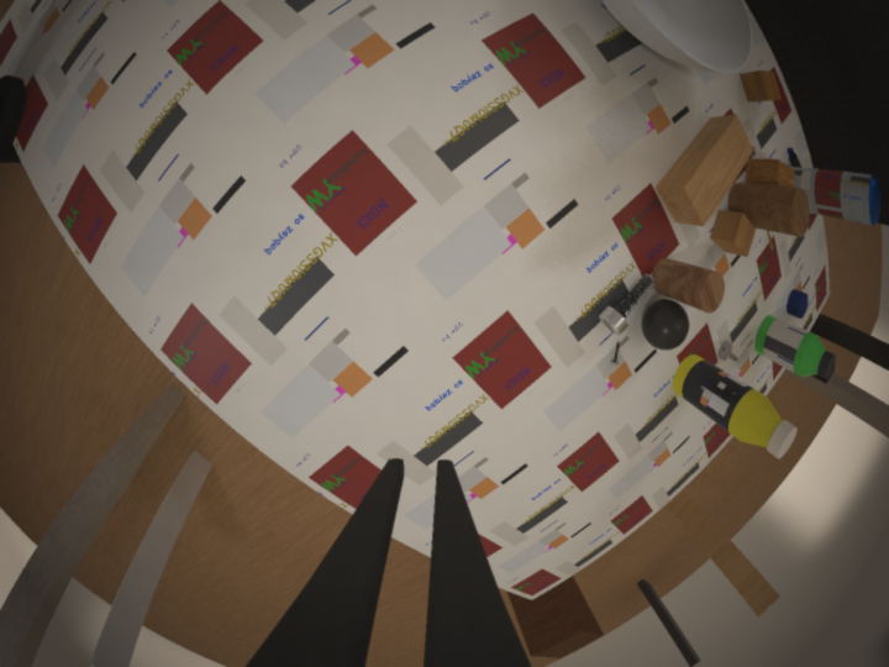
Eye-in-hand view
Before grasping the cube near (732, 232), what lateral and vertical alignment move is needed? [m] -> 0.265 metres to the right, 0.106 metres up.
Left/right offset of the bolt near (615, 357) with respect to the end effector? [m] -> 0.151 metres to the right.
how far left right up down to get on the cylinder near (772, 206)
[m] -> 0.294 metres to the right, 0.134 metres up.
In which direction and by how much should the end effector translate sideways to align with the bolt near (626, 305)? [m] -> 0.147 metres to the right.
